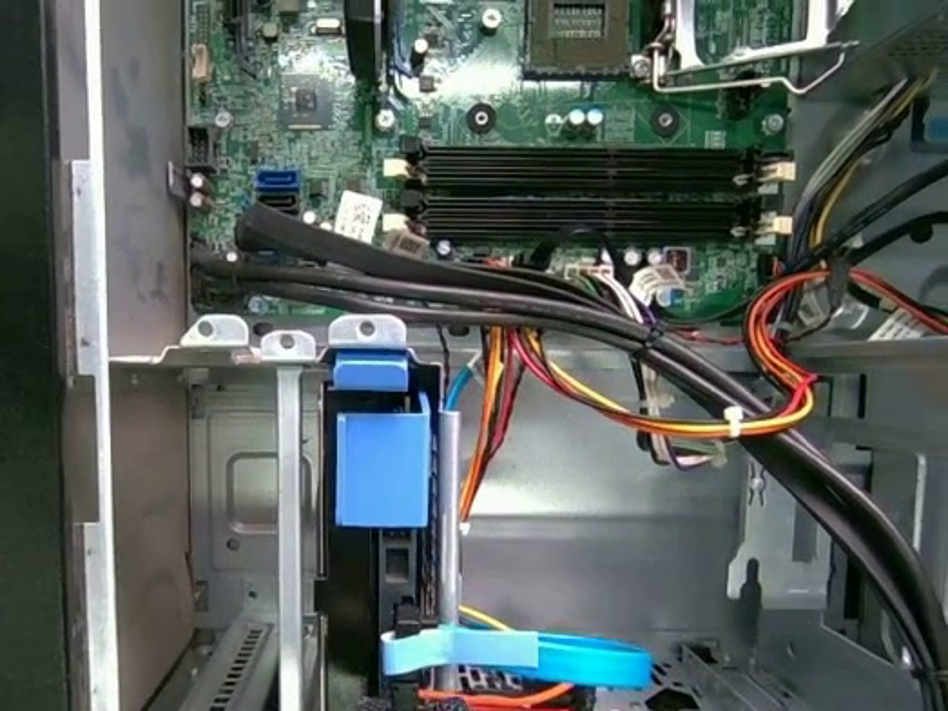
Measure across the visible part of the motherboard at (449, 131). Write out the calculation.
Real size ≈ 23.0 cm
Edge pixels: (188, 99), (760, 169)
Size in pixels = sqrt((760 - 188)^2 + (169 - 99)^2) = 576 px
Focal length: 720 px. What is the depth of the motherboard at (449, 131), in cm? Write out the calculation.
Depth = focal length * real size / size in pixels = 720 * 23.0 / 576 = 28.8 cm
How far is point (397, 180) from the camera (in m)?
0.290
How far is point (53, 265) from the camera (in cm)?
14.4
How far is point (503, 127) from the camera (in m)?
0.289
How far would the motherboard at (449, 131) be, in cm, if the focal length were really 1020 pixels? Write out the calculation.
Depth = focal length * real size / size in pixels = 1020 * 23.0 / 576 = 40.7 cm
